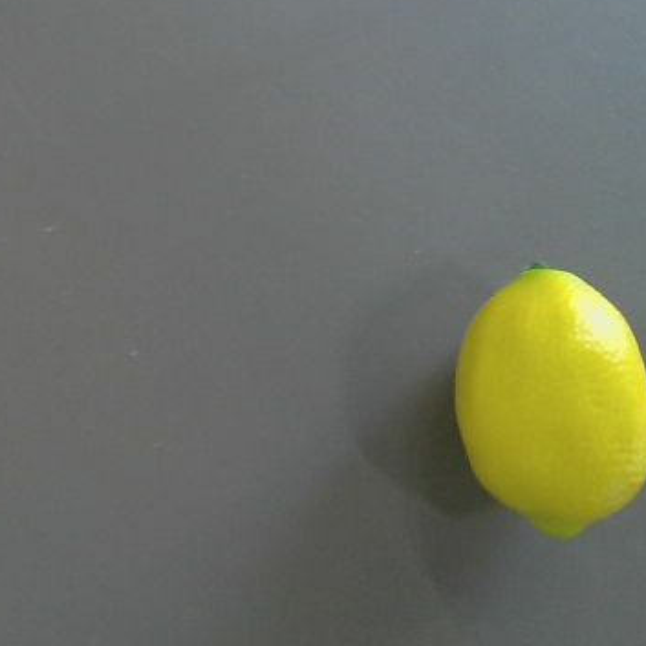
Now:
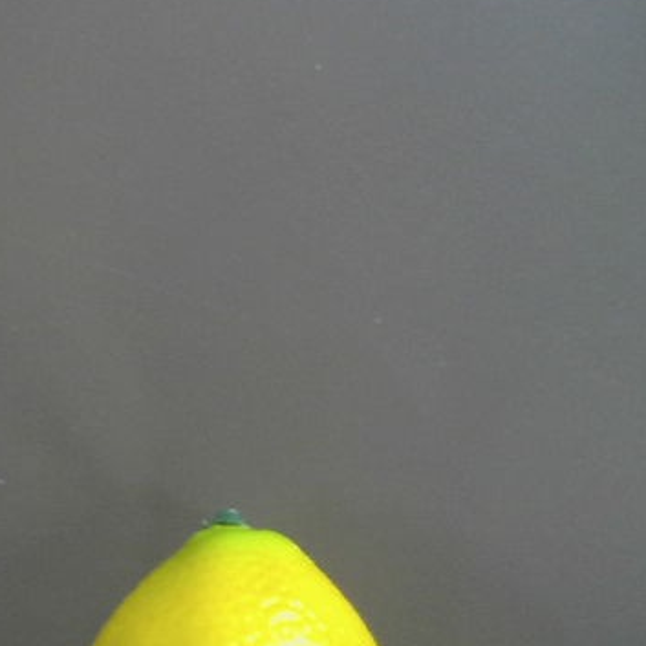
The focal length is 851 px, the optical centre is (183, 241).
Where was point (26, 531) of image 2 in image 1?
[428, 275]
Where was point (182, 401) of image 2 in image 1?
[513, 217]
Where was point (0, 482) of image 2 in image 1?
[414, 247]
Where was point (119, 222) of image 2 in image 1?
[481, 117]
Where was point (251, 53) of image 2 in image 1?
[554, 36]
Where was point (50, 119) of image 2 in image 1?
[443, 57]
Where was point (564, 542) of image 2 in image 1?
out of view
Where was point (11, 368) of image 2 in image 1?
[421, 188]
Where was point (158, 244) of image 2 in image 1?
[501, 132]
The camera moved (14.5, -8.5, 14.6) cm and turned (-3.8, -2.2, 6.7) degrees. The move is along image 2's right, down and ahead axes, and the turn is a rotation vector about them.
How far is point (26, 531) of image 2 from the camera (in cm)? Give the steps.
In image 1: (428, 275)
Lens distortion: small
With the camera's turn undone = (428, 275) rotated by (3.8, 2.2, -6.7) degrees = (463, 188)
Shift in x = 463 - 26 = 437 px
Pixels from centre = 463 - 183 = 280 px
Depth = (focal length * move right - pixels from centre * move ahead) / shift = (851 * 14.5 - 280 * 14.6) / 437 = (12339.5 - 4088) / 437 = 8251.5 / 437 = 18.9 cm
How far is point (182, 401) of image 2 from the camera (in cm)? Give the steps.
In image 1: (513, 217)
Lens distortion: small
With the camera's turn undone = (513, 217) rotated by (3.8, 2.2, -6.7) degrees = (545, 118)
Shift in x = 545 - 182 = 363 px
Pixels from centre = 545 - 183 = 362 px
Depth = (focal length * move right - pixels from centre * move ahead) / shift = (851 * 14.5 - 362 * 14.6) / 363 = (12339.5 - 5285.2) / 363 = 7054.3 / 363 = 19.4 cm
